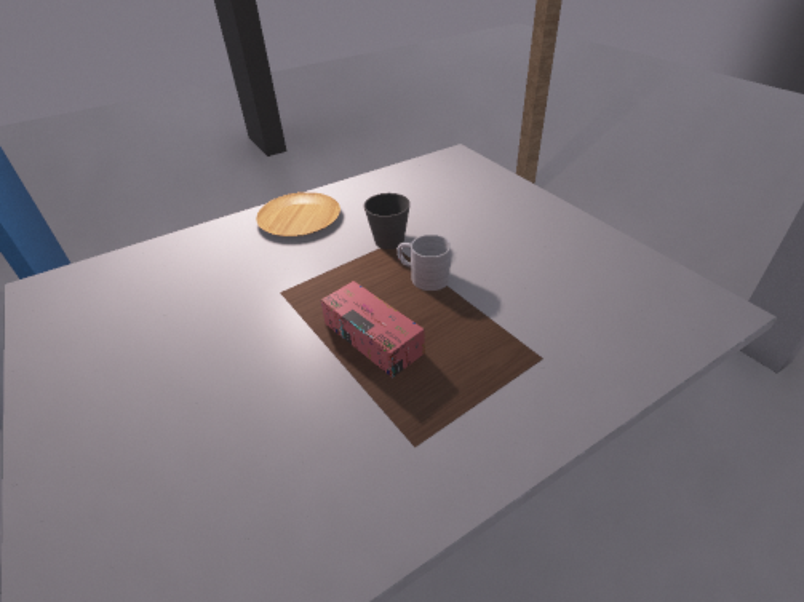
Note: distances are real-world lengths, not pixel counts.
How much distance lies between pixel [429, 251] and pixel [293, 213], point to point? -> approx. 40.5 cm
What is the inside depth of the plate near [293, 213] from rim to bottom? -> approx. 1.7 cm
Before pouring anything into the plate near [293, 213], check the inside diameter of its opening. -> approx. 19.7 cm
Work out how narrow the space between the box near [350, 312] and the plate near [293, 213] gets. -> approx. 25.7 cm
